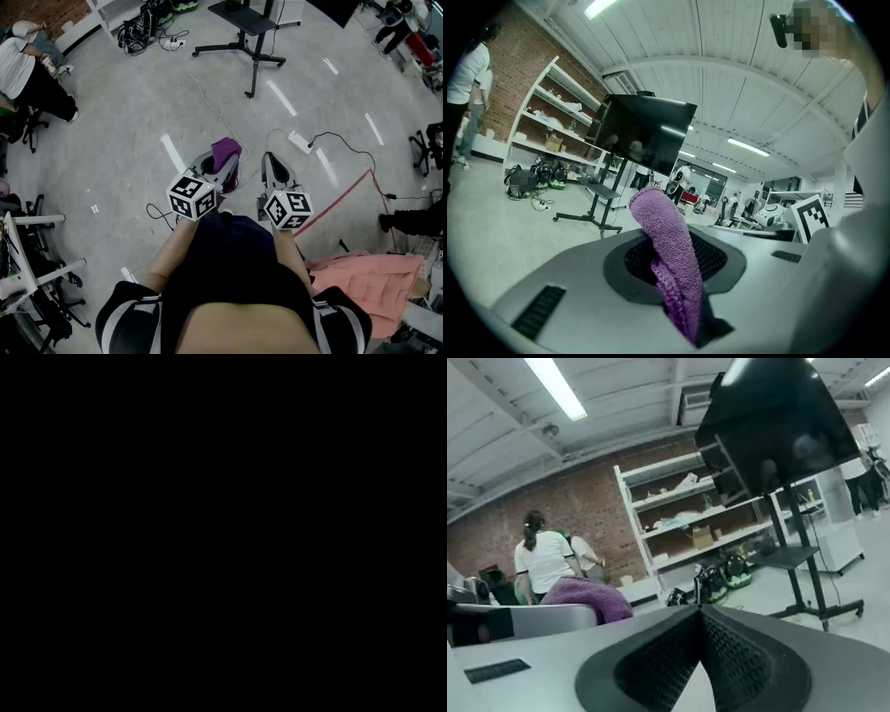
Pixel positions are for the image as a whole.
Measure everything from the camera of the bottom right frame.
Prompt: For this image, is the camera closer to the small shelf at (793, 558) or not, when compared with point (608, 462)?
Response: yep

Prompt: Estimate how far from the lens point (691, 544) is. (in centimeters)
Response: ~311cm

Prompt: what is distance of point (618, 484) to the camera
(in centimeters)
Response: ~308cm

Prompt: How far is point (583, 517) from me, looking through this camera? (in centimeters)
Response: ~307cm

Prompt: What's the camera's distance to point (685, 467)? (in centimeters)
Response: ~291cm

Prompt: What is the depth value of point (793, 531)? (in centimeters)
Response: ~289cm

